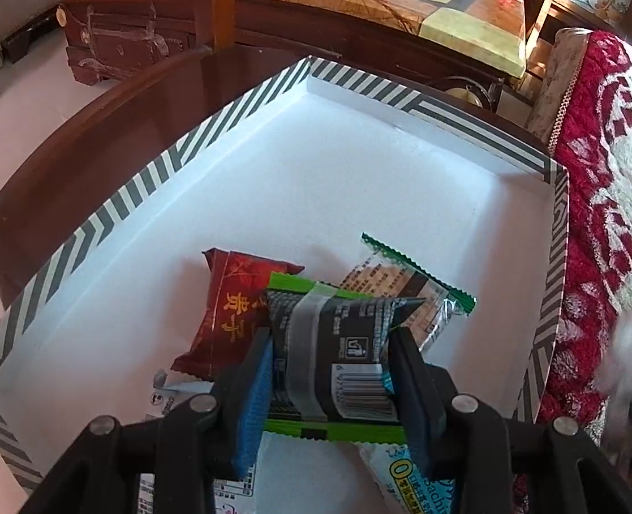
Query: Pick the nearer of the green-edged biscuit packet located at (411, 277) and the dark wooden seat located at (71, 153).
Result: green-edged biscuit packet
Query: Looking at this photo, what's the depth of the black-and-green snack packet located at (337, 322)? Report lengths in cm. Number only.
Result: 10.9
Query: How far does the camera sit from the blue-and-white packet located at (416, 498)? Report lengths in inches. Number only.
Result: 4.0
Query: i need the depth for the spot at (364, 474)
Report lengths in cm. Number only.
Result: 12.7
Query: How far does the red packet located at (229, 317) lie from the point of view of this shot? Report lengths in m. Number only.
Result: 0.134
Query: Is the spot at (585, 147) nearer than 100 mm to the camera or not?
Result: No
